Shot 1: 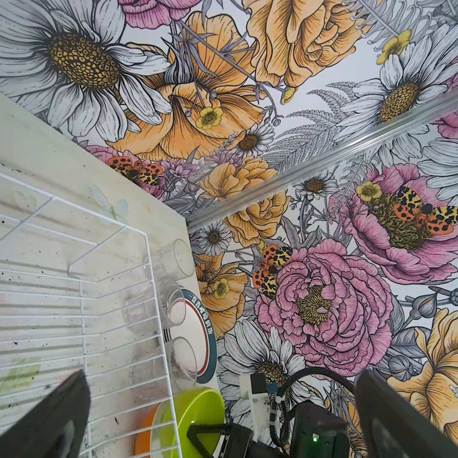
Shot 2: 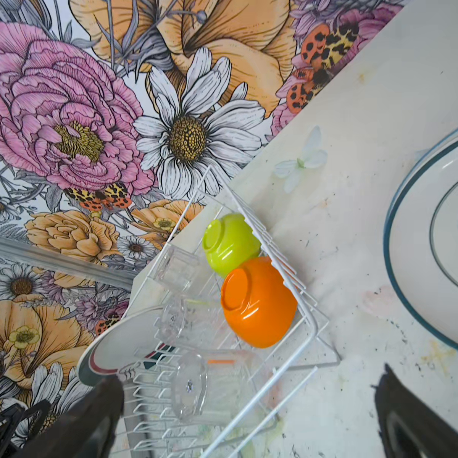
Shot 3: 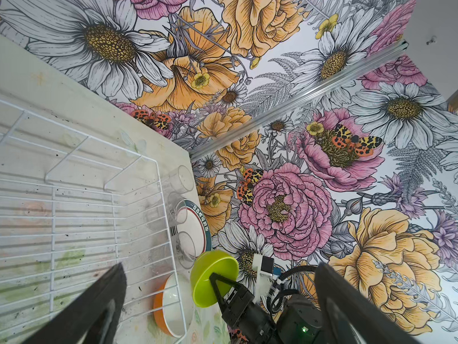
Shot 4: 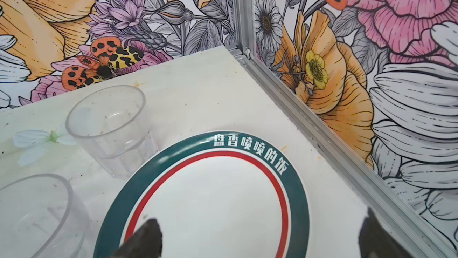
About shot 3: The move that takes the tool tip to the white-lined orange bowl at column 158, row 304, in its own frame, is 134 mm left, 356 mm down and 192 mm forward.
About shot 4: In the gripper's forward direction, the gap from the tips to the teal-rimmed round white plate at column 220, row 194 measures 129 mm.
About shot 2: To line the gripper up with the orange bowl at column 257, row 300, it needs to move 15 mm right.
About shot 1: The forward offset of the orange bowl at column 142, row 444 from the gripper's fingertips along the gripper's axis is 169 mm.
